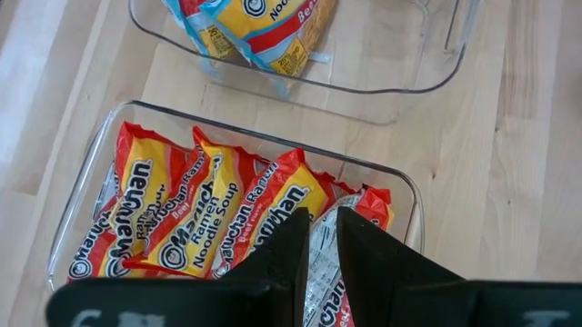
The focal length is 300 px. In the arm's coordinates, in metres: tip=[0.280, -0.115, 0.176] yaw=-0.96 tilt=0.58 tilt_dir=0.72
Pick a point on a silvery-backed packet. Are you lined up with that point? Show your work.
Silvery-backed packet: pixel (320, 263)
Spot straight below the gripper: (319, 225)
Error right in the image: about 0.000 m
Error up in the image: about -0.026 m
Image right, in the arm's axes = (cos(yaw), sin(yaw)) = (cos(-0.96), sin(-0.96)) = (0.574, -0.819)
Image up, in the arm's axes = (-sin(yaw), cos(yaw)) = (0.819, 0.574)
Move = error right * image right + error up * image up = 0.000 * (0.574, -0.819) + (-0.026) * (0.819, 0.574) = (-0.021, -0.015) m
Goal = tip + move = (0.280, -0.115) + (-0.021, -0.015) = (0.259, -0.130) m
Length of the move = sqrt((-0.021)^2 + (-0.015)^2) = 0.026 m
Lined up (within 0.02 m)? 0.026 >= 0.02, so no
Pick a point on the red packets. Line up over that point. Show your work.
Red packets: pixel (201, 213)
Spot straight below the gripper: (319, 225)
Error right in the image: about -0.091 m
Error up in the image: about 0.008 m
Image right, in the arm's axes = (cos(yaw), sin(yaw)) = (cos(-0.96), sin(-0.96)) = (0.574, -0.819)
Image up, in the arm's axes = (-sin(yaw), cos(yaw)) = (0.819, 0.574)
Move = error right * image right + error up * image up = -0.091 * (0.574, -0.819) + 0.008 * (0.819, 0.574) = (-0.046, 0.079) m
Goal = tip + move = (0.280, -0.115) + (-0.046, 0.079) = (0.234, -0.036) m
Length of the move = sqrt((-0.046)^2 + 0.079^2) = 0.091 m
Already lined up (within 0.02 m)? 0.091 >= 0.02, so no
